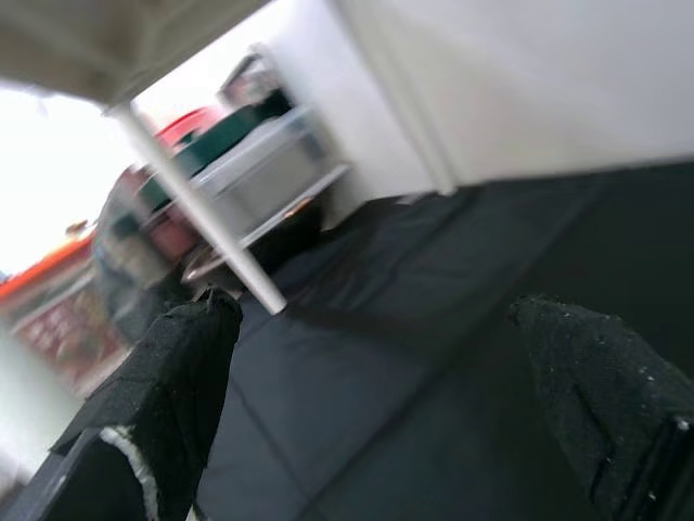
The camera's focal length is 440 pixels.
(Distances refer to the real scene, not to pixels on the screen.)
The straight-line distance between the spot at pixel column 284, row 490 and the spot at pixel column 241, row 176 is 58.3 centimeters.
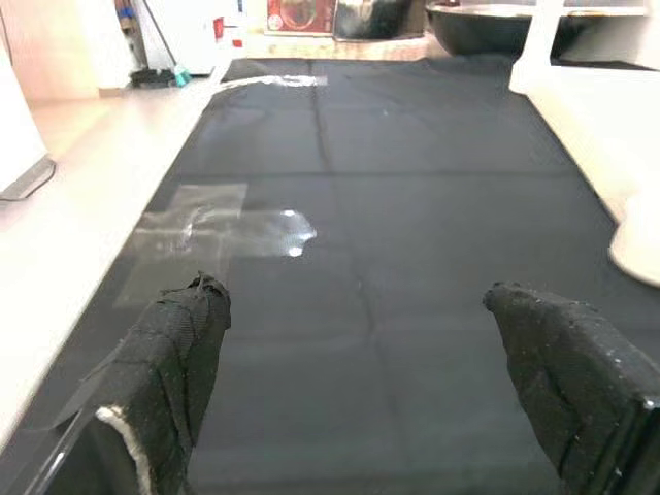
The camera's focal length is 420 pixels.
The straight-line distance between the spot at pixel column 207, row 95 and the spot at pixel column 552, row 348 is 55.5 centimeters.
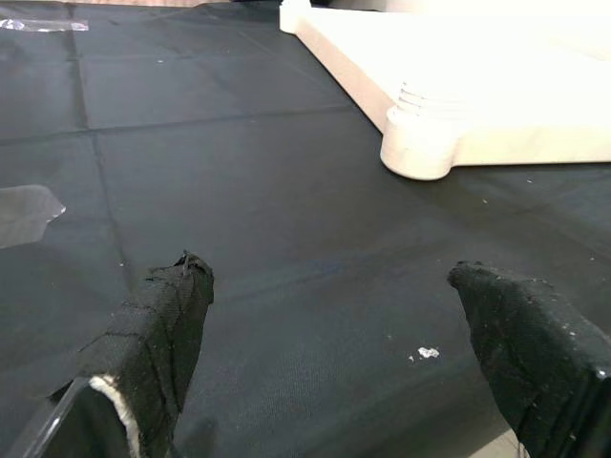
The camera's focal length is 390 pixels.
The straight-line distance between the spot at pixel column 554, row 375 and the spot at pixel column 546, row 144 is 30.4 centimeters.
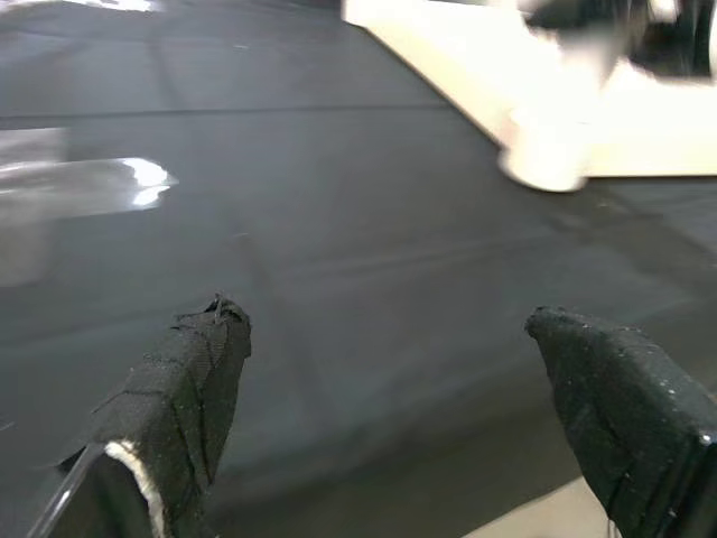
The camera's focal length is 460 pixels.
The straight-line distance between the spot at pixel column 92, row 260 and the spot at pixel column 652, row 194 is 35.5 centimeters.
